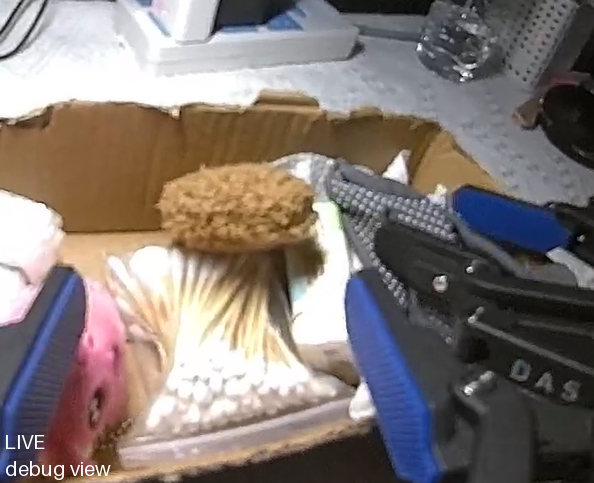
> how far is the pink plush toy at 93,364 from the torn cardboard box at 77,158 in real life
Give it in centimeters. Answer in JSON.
{"answer_cm": 9.3}
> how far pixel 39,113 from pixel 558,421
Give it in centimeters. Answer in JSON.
{"answer_cm": 18.1}
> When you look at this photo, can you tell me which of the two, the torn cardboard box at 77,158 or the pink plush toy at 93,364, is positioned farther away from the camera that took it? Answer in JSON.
{"answer": "torn cardboard box"}
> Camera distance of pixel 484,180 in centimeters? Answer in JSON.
{"answer_cm": 24.9}
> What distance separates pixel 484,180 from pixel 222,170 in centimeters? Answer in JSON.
{"answer_cm": 13.6}
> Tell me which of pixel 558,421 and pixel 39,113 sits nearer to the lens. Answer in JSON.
{"answer": "pixel 558,421"}
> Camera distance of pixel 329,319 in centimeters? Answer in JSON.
{"answer_cm": 18.9}
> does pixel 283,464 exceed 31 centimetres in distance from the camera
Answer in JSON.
{"answer": false}
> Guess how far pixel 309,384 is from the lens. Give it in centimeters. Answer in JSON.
{"answer_cm": 18.3}
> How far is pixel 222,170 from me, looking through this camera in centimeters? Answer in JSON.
{"answer_cm": 18.6}
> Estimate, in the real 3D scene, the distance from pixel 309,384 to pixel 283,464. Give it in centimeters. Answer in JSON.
{"answer_cm": 3.8}
